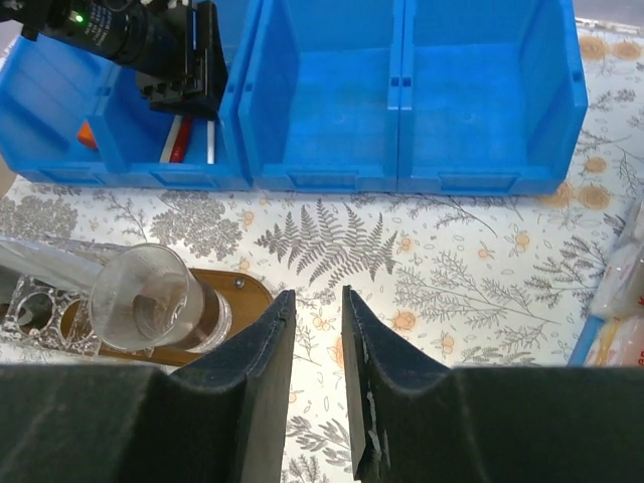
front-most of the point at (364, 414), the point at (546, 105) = The point at (364, 414).
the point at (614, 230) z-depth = 0.39 m.
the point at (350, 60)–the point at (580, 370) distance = 0.55 m.
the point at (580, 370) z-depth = 0.03 m.
